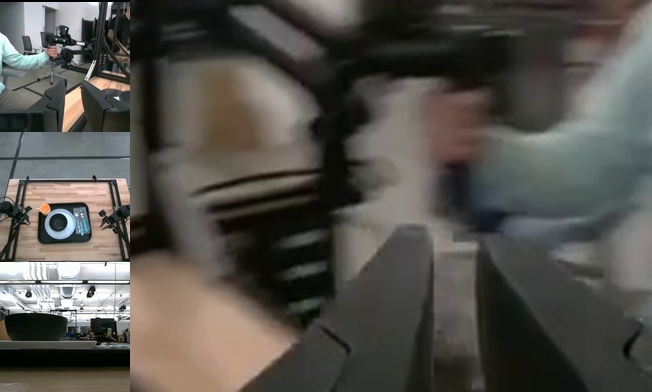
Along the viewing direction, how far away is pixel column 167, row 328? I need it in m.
0.603 meters
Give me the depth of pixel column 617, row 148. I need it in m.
0.741 meters
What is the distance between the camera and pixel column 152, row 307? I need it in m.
0.638 meters
